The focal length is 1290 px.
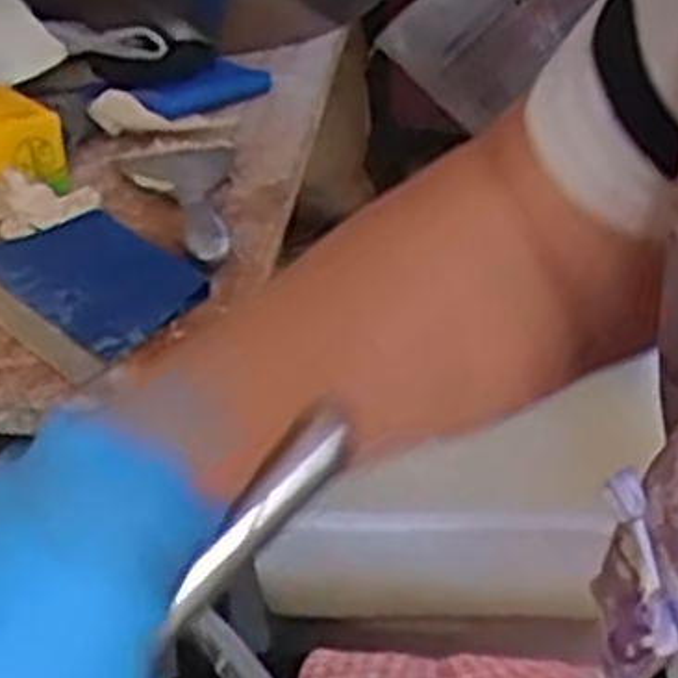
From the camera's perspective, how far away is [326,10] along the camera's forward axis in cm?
123.3

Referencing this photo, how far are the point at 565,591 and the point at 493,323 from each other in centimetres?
48.7

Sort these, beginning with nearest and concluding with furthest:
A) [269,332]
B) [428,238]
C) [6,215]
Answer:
1. [269,332]
2. [428,238]
3. [6,215]

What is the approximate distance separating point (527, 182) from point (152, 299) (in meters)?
0.43

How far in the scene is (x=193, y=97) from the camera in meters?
1.10

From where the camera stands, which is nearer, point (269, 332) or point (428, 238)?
point (269, 332)

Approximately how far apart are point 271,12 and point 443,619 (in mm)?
576

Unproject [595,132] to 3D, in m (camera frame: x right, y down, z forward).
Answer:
(0.072, -0.058, 0.368)

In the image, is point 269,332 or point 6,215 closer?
point 269,332

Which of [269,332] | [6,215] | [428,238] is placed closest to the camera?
[269,332]

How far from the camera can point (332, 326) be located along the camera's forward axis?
384 mm

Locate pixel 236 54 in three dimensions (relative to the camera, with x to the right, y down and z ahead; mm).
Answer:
(-93, -257, 1159)

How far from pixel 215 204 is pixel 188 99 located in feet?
0.65

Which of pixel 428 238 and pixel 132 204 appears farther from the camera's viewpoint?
pixel 132 204

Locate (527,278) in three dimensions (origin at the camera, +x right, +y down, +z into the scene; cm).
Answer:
(6.1, -2.0, 42.2)

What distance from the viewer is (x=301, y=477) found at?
1.191 feet

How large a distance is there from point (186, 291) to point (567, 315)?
42.6 centimetres

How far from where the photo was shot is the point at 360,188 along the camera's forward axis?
1978mm

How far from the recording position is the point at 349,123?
1915 millimetres

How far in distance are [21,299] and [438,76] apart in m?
1.16

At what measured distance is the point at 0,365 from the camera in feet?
2.54

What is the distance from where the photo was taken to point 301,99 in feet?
3.60

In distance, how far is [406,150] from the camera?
2020mm
